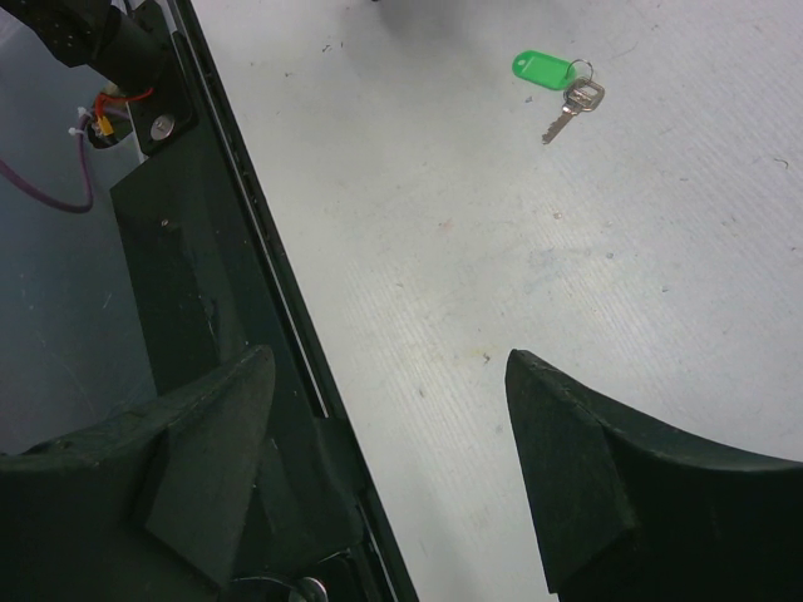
In 3D, how far are the fingertips from the green-tagged key?
(a) 54.7cm
(b) 29.7cm
(b) 29.7cm
